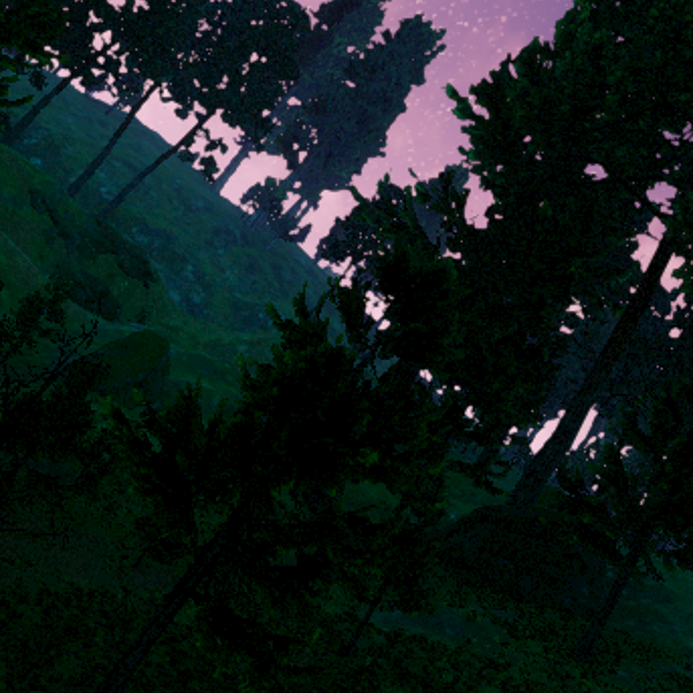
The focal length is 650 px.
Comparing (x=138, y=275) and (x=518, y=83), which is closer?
(x=518, y=83)

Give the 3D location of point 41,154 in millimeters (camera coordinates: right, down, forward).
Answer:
(-36266, -23698, 79818)

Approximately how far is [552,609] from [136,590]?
2252 cm

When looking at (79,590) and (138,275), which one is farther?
(138,275)

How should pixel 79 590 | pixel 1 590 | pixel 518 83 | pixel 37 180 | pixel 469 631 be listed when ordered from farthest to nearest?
pixel 37 180 > pixel 518 83 > pixel 469 631 > pixel 79 590 > pixel 1 590

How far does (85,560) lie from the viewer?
25110mm

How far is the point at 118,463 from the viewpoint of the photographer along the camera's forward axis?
33.4 meters

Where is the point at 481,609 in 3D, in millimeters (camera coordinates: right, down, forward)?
(6993, 12915, 33528)

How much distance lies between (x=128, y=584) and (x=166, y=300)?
175 ft

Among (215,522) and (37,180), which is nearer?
(215,522)

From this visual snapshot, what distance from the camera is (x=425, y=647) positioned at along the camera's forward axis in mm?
25802

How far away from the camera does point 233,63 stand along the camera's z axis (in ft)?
242

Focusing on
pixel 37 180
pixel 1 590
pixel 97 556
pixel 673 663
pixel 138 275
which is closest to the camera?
pixel 1 590

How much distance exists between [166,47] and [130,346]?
129 feet

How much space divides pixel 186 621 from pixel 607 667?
19.2m

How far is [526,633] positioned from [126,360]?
94.6ft

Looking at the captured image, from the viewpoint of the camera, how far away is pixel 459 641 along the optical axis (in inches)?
1086

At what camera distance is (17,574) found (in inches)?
863

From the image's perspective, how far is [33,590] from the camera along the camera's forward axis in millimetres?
20929

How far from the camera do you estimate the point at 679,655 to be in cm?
3340

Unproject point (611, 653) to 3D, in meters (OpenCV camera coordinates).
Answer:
(12.71, 14.32, 31.26)

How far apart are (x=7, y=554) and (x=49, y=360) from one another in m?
23.5

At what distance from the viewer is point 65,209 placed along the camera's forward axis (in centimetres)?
6600
